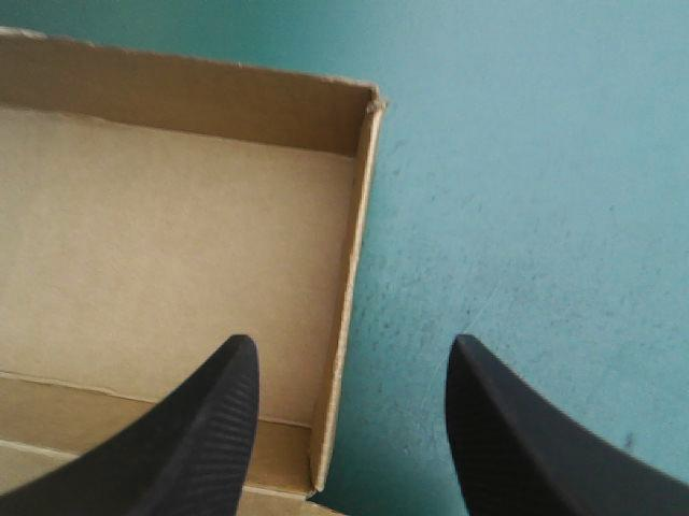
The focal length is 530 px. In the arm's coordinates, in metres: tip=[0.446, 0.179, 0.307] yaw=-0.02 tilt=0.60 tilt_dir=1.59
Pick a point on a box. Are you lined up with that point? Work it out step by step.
Box: pixel (185, 196)
Spot straight below the gripper: (351, 367)
Gap right in the image ≈ -0.111 m
Gap up in the image ≈ 0.109 m
Image right, in the arm's axes = (cos(yaw), sin(yaw)) = (cos(-0.02), sin(-0.02)) = (1.000, -0.020)
Image up, in the arm's axes = (-sin(yaw), cos(yaw)) = (0.020, 1.000)
Move = gap right * image right + gap up * image up = -0.111 * (1.000, -0.020) + 0.109 * (0.020, 1.000) = (-0.109, 0.111) m
Target = tip + move = (0.446, 0.179) + (-0.109, 0.111) = (0.337, 0.290) m
Length of the move = sqrt((-0.109)^2 + 0.111^2) = 0.156 m
Lined up (within 0.02 m)? 0.156 >= 0.02, so no
